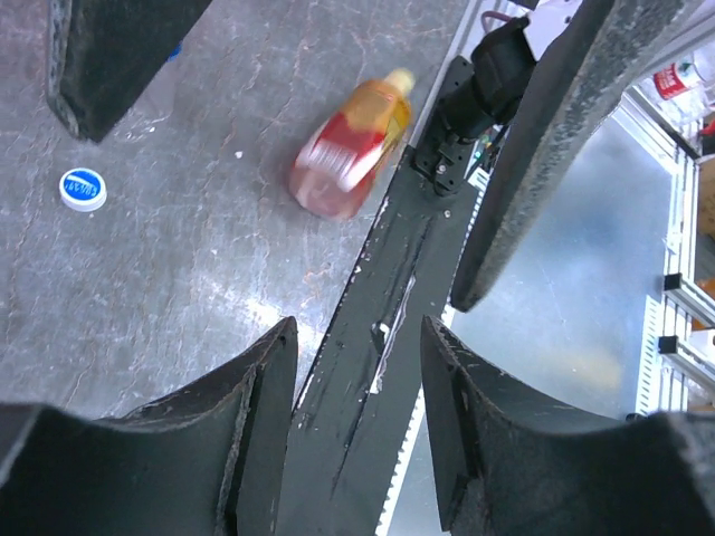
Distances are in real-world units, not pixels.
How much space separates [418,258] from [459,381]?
15.37 inches

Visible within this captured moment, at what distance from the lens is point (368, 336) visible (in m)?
0.432

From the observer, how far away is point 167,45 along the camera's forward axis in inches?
4.03

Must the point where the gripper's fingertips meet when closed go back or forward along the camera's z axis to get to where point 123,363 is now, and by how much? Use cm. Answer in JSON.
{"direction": "forward", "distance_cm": 18.0}

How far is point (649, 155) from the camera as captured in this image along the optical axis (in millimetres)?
793

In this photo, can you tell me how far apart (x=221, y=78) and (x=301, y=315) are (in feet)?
0.788

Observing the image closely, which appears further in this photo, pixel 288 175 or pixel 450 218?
pixel 450 218

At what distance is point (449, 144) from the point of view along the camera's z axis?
1.730 ft

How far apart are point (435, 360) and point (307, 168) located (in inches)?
11.29

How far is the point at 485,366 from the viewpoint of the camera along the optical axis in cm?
10.2

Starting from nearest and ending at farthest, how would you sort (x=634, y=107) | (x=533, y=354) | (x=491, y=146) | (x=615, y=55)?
(x=615, y=55) → (x=533, y=354) → (x=491, y=146) → (x=634, y=107)

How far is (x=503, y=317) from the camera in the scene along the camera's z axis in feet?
1.719

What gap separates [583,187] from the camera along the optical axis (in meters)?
0.668

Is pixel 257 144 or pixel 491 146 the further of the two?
pixel 491 146

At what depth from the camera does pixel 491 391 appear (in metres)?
0.087

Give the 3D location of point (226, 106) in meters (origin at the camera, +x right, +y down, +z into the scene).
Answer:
(-0.132, -0.155, 0.415)

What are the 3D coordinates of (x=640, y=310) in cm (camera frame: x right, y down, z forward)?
(42.6, 6.4, 66.9)

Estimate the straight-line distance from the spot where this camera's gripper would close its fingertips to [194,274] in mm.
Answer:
261

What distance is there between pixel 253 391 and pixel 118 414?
29.6cm

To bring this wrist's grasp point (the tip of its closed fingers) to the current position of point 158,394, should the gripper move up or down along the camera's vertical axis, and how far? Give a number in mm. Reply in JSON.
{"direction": "down", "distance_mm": 77}

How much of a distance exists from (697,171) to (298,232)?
880mm

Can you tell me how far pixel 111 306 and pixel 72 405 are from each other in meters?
0.074

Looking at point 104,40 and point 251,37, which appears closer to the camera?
point 104,40

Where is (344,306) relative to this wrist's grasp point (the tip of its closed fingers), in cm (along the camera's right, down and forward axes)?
(-1.7, 1.7, 28.0)

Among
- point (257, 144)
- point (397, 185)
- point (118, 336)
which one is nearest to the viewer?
point (118, 336)

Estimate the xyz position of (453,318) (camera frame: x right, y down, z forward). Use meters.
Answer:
(0.099, 0.055, 0.489)

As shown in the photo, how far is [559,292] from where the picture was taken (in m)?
0.584
